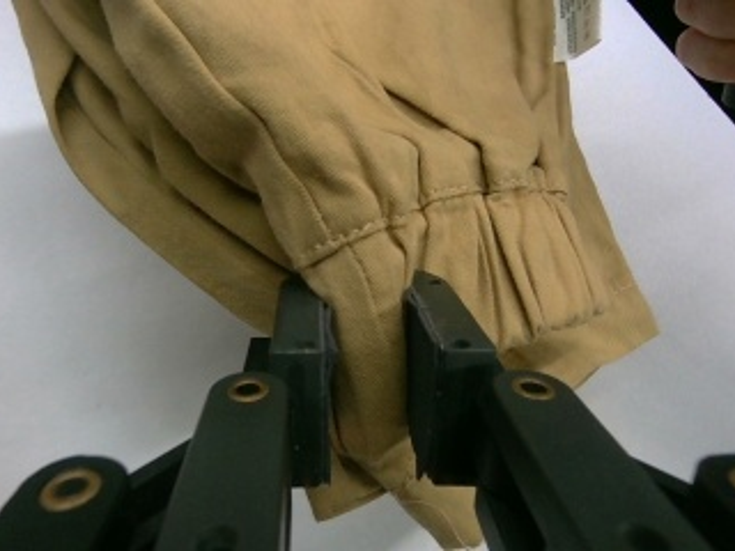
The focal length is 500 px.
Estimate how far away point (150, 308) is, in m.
0.210
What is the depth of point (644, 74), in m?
0.448
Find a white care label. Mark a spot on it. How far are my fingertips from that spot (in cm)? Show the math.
Where the fingertips would meet: pixel (361, 308), depth ≈ 11.4 cm
White care label: pixel (577, 28), depth ≈ 17.2 cm
Forward = object depth - fingertip depth = 17.2 - 11.4 = 5.8 cm
Right of the fingertips ≈ 8.0 cm
Down from the fingertips ≈ -9.3 cm
Distance = √(forward² + right² + down²) = √(5.8² + 8.0² + (-9.3)²) = 13.6 cm
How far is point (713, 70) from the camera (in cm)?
18.5
